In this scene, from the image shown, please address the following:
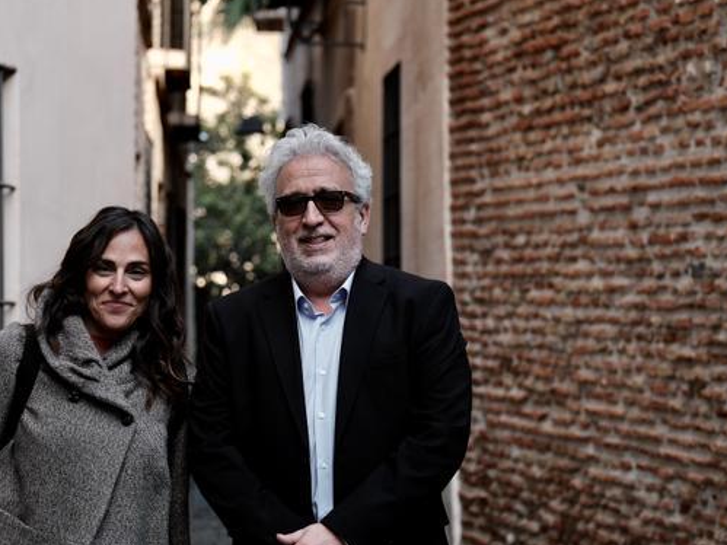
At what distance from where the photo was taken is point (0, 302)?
688cm

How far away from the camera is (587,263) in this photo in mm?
7284

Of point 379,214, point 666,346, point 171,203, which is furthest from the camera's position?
point 171,203

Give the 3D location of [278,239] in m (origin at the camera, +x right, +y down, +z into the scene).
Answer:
(-0.22, -0.08, 3.40)

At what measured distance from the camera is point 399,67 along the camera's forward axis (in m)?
11.2

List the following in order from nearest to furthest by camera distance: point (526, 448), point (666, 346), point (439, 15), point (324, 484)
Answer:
1. point (324, 484)
2. point (666, 346)
3. point (526, 448)
4. point (439, 15)

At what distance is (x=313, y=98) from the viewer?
19626mm

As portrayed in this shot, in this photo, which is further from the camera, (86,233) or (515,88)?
(515,88)

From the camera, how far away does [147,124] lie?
13375 mm

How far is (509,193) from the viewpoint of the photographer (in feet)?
26.9

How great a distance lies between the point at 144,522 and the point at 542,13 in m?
5.29

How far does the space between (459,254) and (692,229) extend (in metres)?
2.77

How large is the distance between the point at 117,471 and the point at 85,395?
22 centimetres

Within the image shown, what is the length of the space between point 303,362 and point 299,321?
12 centimetres

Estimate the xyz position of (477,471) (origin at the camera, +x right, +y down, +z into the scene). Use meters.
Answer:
(0.75, 1.31, 8.63)

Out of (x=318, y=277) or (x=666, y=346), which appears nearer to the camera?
(x=318, y=277)

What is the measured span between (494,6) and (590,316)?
2381 mm

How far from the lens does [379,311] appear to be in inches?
133

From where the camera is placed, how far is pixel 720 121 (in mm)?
6070

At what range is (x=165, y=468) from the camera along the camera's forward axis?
3.35 meters

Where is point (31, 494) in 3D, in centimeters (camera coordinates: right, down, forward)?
(-82, 55, 325)

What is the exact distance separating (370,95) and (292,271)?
977cm

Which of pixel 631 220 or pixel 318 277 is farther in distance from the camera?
pixel 631 220
